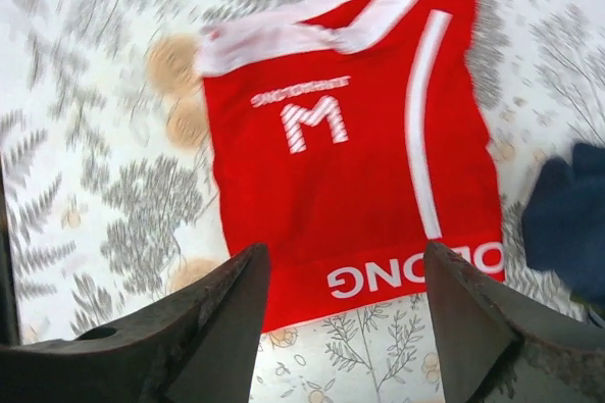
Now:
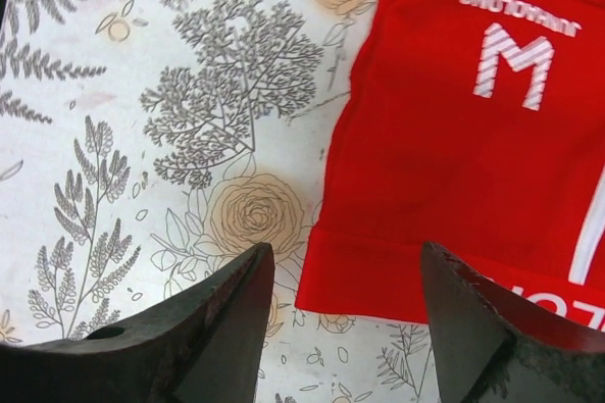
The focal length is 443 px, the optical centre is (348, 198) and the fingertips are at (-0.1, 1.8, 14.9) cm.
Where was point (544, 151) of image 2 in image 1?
[365, 162]
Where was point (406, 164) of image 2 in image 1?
[271, 214]
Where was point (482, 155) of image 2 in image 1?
[321, 185]
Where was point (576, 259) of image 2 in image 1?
[425, 222]
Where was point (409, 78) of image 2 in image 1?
[246, 163]
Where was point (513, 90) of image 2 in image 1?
[320, 137]
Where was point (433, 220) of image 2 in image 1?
[309, 241]
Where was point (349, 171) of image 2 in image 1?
[239, 234]
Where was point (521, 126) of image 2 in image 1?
[340, 154]
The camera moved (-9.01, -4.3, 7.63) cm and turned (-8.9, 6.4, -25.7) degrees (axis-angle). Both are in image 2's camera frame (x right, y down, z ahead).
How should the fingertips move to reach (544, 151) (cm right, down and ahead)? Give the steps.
In image 1: (365, 162)
Lens distortion: small
Corrected for the turn = (365, 162) rotated by (8.9, -6.4, 25.7) degrees = (347, 94)
Shift in x = 347 - 544 = -197 px
Pixels from centre = 347 - 348 = -1 px
Depth = (focal length · move right - pixels from centre · move ahead) / shift = (443 · (-9.01) - (-1) · 7.63) / (-197) = (-3991.43 - (-7.63)) / (-197) = -3983.8 / (-197) = 20.2 cm
Right of the camera = (x - centre x) · depth / focal length = (544 - 348) · 20.2 / 443 = 8.9 cm
Down from the camera = (y - centre y) · depth / focal length = (151 - 198) · 20.2 / 443 = -2.1 cm
From the fingertips = (right, down, depth) - fingertips = (8.9, -2.1, 20.2) - (-0.1, 1.8, 14.9) = (9.0, -3.9, 5.3) cm
Would closing now pinch that exact spot? no
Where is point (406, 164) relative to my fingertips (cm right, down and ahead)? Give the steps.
In image 1: (271, 214)
Lens distortion: small
Corrected for the turn = (271, 214) rotated by (8.9, -6.4, 25.7) degrees = (235, 99)
Shift in x = 235 - 406 = -171 px
Pixels from centre = 235 - 348 = -113 px
Depth = (focal length · move right - pixels from centre · move ahead) / shift = (443 · (-9.01) - (-113) · 7.63) / (-171) = (-3991.43 - (-862.19)) / (-171) = -3129.24 / (-171) = 18.3 cm
Right of the camera = (x - centre x) · depth / focal length = (406 - 348) · 18.3 / 443 = 2.4 cm
Down from the camera = (y - centre y) · depth / focal length = (164 - 198) · 18.3 / 443 = -1.4 cm
From the fingertips = (right, down, depth) - fingertips = (2.4, -1.4, 18.3) - (-0.1, 1.8, 14.9) = (2.5, -3.2, 3.4) cm
Would closing now pinch that exact spot? no
